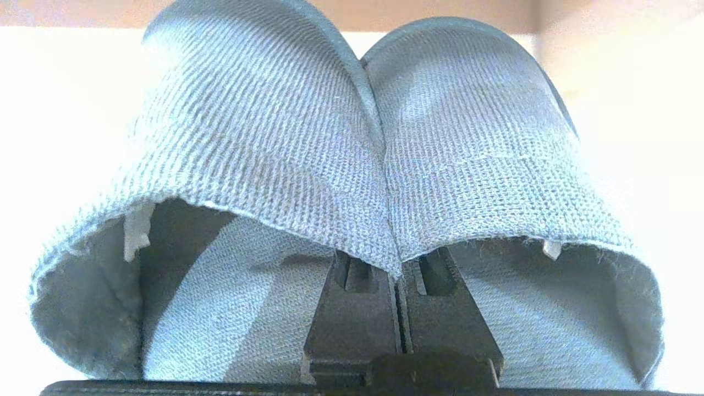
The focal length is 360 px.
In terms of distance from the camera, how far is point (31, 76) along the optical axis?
36.0 centimetres

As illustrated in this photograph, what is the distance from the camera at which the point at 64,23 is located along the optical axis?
1.189 feet

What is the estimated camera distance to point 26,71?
360 millimetres

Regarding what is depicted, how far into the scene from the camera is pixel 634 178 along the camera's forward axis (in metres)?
0.41

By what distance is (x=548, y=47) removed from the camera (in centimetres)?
41.0

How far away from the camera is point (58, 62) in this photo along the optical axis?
0.36 m

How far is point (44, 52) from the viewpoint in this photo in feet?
1.18
